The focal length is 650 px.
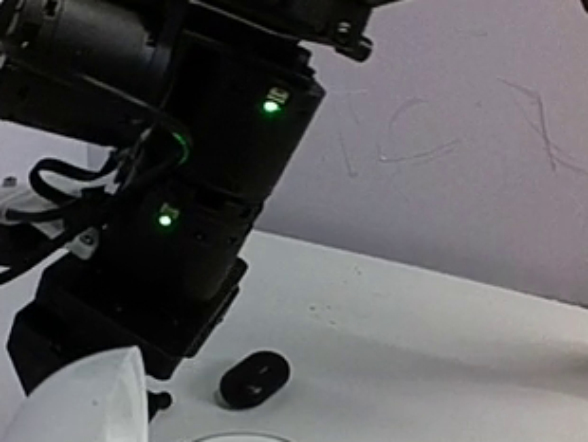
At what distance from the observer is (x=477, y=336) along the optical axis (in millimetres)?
610

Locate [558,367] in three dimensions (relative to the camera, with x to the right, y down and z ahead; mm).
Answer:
(251, 133, 565)

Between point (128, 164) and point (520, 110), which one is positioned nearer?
point (128, 164)

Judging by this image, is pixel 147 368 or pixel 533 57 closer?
pixel 147 368

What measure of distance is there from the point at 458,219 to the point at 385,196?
3.67 inches

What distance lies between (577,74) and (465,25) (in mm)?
136

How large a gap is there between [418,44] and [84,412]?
704mm

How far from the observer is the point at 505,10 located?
669mm

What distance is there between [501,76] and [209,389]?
0.465 m

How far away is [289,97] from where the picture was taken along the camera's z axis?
22.7 centimetres

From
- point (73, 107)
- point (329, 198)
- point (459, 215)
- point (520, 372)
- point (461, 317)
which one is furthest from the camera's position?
point (329, 198)

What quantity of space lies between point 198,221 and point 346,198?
22.96 inches

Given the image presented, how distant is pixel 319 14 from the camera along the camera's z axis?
206 millimetres

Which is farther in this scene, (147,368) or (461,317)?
(461,317)

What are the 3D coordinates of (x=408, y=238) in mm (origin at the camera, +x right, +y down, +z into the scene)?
(143, 20, 797)

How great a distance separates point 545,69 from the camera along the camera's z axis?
672mm

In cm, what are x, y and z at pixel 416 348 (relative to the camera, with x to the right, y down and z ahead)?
(11.4, 11.6, 58.4)

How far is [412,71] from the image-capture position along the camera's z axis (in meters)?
0.732

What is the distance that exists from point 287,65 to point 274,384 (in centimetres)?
32.8

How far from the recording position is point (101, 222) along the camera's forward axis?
251mm

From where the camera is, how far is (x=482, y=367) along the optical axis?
0.559 metres

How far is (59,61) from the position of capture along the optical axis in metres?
0.192

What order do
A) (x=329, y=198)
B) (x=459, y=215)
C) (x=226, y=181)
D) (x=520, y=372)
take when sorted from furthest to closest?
(x=329, y=198) → (x=459, y=215) → (x=520, y=372) → (x=226, y=181)
